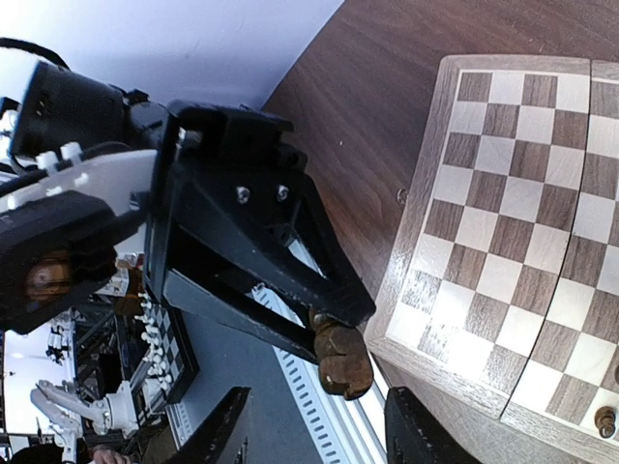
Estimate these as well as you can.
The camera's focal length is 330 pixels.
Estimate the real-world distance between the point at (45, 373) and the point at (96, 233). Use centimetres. Roughly 370.4 cm.
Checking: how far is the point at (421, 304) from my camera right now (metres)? It's 0.255 m away.
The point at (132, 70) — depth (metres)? The camera is 0.444 m from the point at (132, 70).
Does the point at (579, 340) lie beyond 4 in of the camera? Yes.
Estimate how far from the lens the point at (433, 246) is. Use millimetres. About 256 mm.
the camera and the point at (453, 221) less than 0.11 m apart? No.
